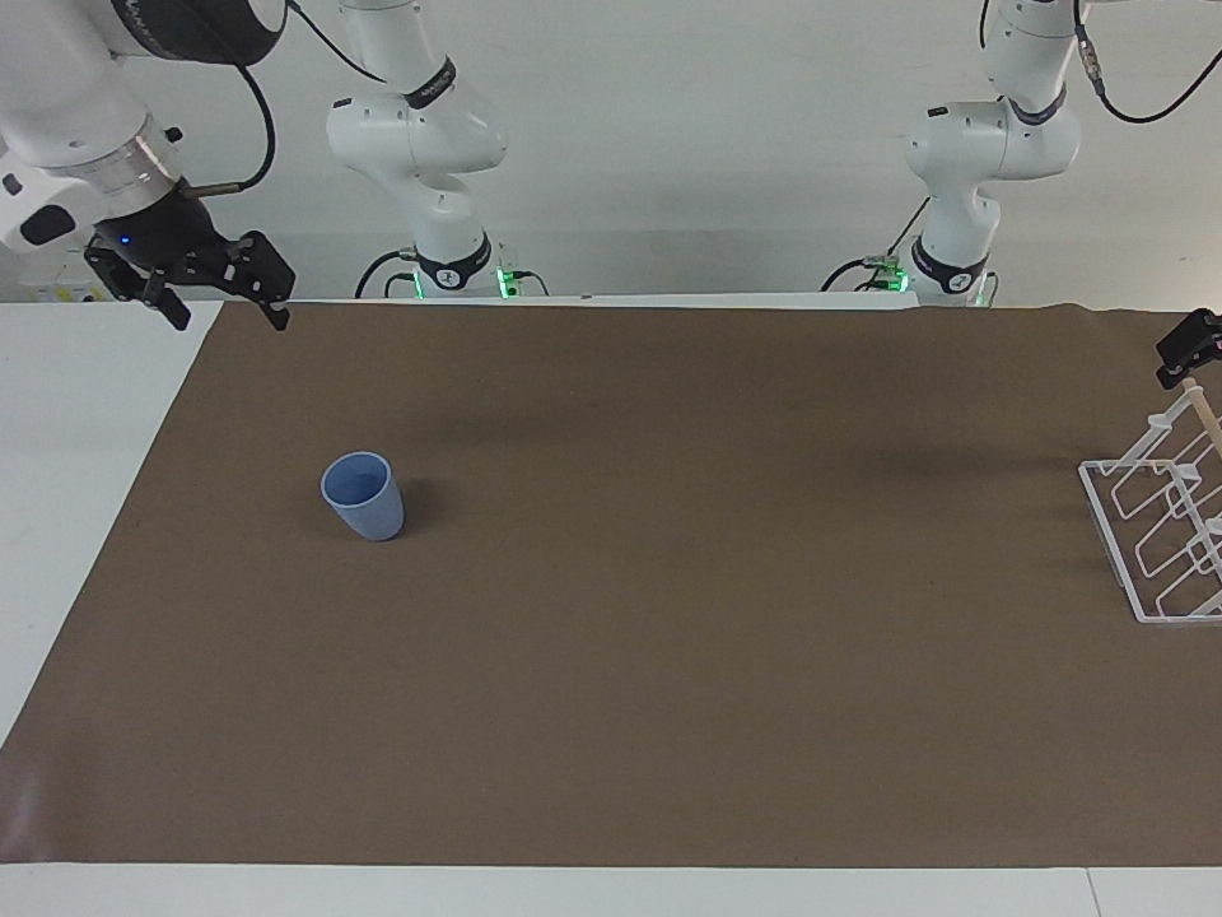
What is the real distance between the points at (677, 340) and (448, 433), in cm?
36.7
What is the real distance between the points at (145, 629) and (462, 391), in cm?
48.0
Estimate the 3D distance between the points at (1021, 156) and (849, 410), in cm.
44.0
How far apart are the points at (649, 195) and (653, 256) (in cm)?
17.4
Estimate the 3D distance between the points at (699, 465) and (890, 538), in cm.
26.9
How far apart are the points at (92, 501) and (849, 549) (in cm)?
97.9
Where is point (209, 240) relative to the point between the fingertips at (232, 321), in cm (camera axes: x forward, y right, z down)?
-9.8, 3.9, -4.9
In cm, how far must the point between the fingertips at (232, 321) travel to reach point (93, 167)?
21.6
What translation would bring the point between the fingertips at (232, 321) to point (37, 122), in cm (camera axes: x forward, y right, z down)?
-23.5, 1.5, -8.4
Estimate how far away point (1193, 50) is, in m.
1.570
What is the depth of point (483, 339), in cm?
119.5
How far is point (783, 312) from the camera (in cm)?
124.3
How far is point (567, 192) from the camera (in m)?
1.783
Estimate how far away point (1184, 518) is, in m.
1.021
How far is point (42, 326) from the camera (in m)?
1.183
